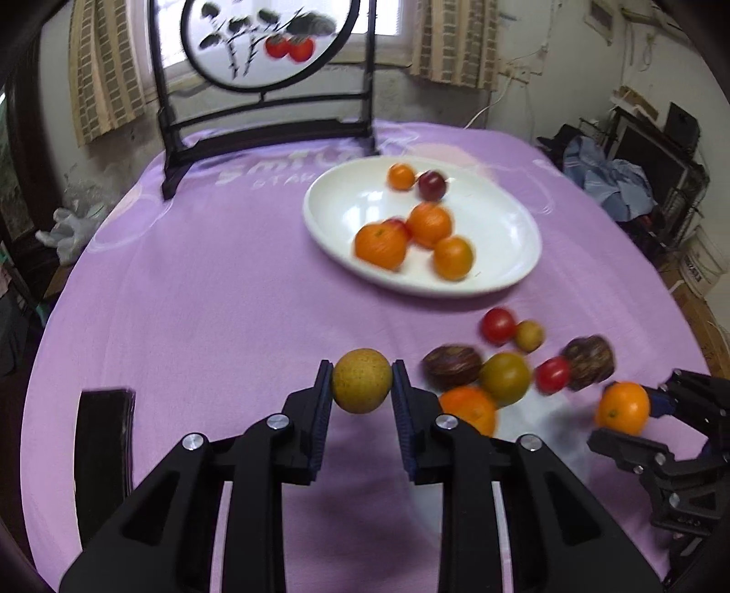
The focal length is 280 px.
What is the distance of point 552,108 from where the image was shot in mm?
884

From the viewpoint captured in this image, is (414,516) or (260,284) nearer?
(414,516)

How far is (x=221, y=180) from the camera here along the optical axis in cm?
36.5

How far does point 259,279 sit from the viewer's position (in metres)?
0.243

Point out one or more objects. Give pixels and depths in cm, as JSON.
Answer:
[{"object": "purple cloth", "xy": [205, 297], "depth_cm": 22.8}, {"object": "painted round panel", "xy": [265, 91], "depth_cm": 32.9}, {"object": "yellow-brown round fruit", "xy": [362, 381], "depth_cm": 10.7}, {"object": "white plate", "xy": [502, 228], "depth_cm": 30.0}]

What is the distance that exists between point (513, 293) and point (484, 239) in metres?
0.075

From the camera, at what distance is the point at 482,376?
0.172 metres

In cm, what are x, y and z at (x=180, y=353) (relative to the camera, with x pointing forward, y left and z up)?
(19.1, 14.5, -4.3)

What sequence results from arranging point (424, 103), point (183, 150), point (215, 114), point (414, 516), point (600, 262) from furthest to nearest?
point (424, 103)
point (183, 150)
point (215, 114)
point (600, 262)
point (414, 516)

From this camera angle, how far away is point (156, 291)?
227mm

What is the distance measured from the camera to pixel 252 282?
240 mm

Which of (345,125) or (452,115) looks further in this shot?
(452,115)

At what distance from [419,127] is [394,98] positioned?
557 millimetres

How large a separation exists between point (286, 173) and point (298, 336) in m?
0.267

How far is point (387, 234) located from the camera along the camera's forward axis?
0.709ft

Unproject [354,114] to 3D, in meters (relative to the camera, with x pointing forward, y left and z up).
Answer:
(0.917, 0.024, 0.722)

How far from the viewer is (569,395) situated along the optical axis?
0.178 metres

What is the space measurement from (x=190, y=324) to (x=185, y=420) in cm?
8.6
